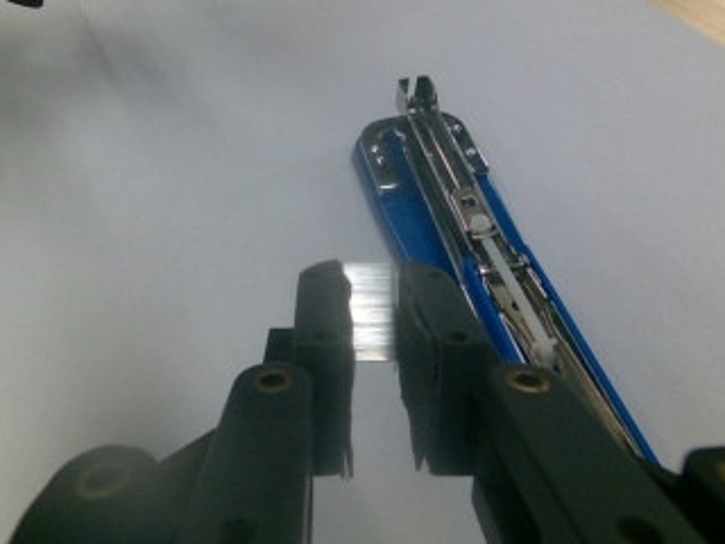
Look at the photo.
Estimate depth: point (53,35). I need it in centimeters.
Approximately 31.9 centimeters
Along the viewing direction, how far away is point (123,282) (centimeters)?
Approximately 20.9 centimeters
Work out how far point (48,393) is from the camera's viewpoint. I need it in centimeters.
Approximately 18.0 centimeters
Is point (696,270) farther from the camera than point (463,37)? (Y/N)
N
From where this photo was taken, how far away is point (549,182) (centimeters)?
Approximately 24.9 centimeters
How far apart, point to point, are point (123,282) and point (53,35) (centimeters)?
Approximately 22.6 centimeters
